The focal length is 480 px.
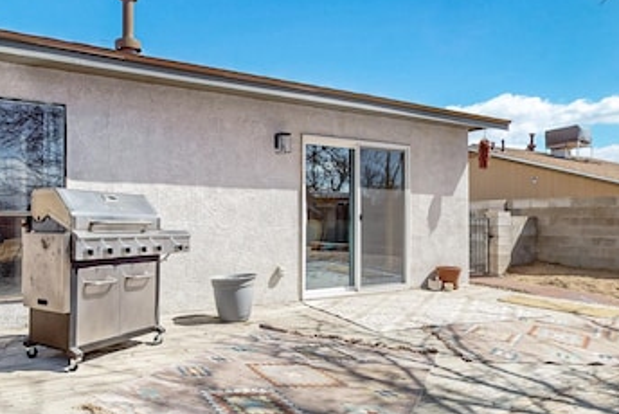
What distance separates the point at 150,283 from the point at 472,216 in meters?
8.67

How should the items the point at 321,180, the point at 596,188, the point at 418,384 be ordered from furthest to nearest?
the point at 596,188 > the point at 321,180 > the point at 418,384

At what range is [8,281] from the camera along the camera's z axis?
454 cm

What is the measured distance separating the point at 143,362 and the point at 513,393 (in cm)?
274

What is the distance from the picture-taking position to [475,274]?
435 inches

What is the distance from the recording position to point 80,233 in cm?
348

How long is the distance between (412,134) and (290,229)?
274cm

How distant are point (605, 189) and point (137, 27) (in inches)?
602

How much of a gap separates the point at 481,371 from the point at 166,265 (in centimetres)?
348

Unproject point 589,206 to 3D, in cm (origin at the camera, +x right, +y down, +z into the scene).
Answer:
(615, -1, 1186)

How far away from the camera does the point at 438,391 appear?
3409 mm

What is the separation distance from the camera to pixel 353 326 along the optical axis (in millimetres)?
5305

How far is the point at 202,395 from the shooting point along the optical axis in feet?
10.1

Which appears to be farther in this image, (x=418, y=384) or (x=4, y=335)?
(x=4, y=335)

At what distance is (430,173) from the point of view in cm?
825

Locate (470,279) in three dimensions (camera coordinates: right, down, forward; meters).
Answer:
(3.12, 1.48, 10.17)

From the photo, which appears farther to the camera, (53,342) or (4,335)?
(4,335)

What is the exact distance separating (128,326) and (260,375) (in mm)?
1298

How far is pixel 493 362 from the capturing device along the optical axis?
163 inches

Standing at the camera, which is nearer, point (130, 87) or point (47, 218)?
point (47, 218)

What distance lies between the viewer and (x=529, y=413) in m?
3.09

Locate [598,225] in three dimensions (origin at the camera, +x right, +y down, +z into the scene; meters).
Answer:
(6.27, 0.43, 11.73)

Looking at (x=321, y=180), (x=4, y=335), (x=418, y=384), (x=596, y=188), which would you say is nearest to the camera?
(x=418, y=384)
